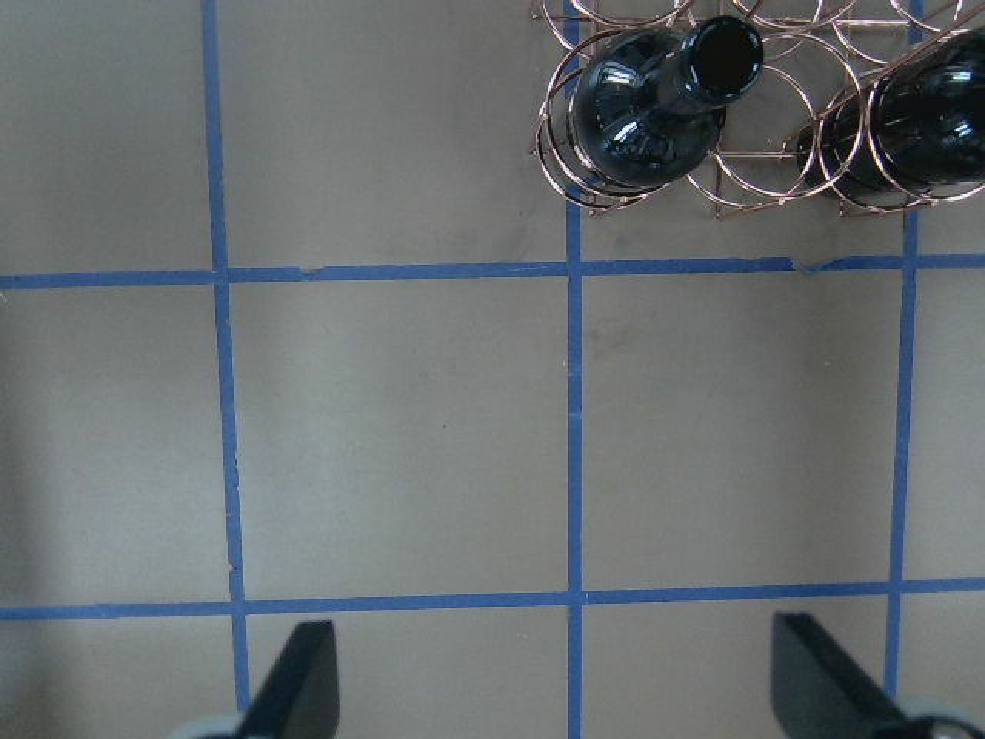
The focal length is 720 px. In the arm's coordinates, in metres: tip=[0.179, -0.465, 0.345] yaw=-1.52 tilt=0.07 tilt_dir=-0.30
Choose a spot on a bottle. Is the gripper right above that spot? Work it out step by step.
Bottle: at (651, 99)
Spot straight below the gripper: (502, 430)
Offset right in the image ≈ 0.059 m
Offset up in the image ≈ 0.162 m
Image right, in the arm's axes = (cos(yaw), sin(yaw)) = (cos(-1.52), sin(-1.52)) = (0.051, -0.999)
Image up, in the arm's axes = (-sin(yaw), cos(yaw)) = (0.999, 0.051)
Move = offset right × image right + offset up × image up = 0.059 × (0.051, -0.999) + 0.162 × (0.999, 0.051) = (0.165, -0.051) m
Goal = tip + move = (0.179, -0.465) + (0.165, -0.051) = (0.344, -0.516) m
Distance to move = √(0.165² + (-0.051)²) = 0.173 m
Lined up (within 0.02 m)? 0.173 ≥ 0.02, so no
